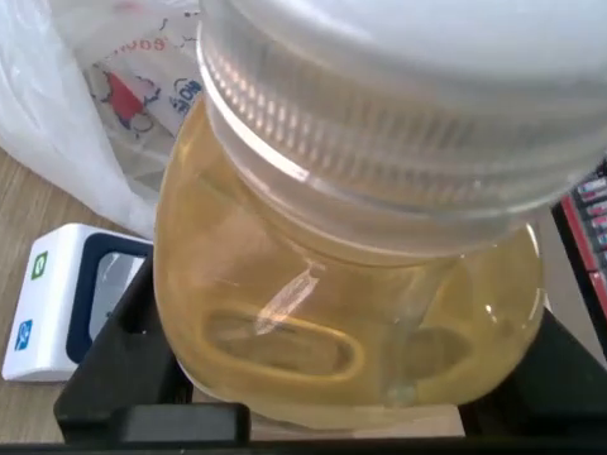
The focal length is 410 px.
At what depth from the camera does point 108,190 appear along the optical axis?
279mm

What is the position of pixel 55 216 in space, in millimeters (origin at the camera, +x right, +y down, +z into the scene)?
(-187, -8, 297)

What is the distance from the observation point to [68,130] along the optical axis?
0.832ft

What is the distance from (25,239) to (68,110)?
9.9 cm

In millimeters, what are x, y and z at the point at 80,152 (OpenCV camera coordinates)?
(-147, -50, 260)

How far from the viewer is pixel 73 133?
0.255 metres

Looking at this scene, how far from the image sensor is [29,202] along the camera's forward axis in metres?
0.286

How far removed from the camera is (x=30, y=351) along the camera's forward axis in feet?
0.751

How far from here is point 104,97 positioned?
0.371 m

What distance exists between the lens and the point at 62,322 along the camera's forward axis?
9.06 inches

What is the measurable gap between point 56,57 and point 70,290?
0.143 meters

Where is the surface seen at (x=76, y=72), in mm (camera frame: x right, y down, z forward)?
(-144, -98, 249)

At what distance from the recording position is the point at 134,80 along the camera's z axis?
378 millimetres

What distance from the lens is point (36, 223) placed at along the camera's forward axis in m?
0.285

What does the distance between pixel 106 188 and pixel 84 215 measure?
54mm

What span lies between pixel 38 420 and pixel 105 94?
0.917 ft
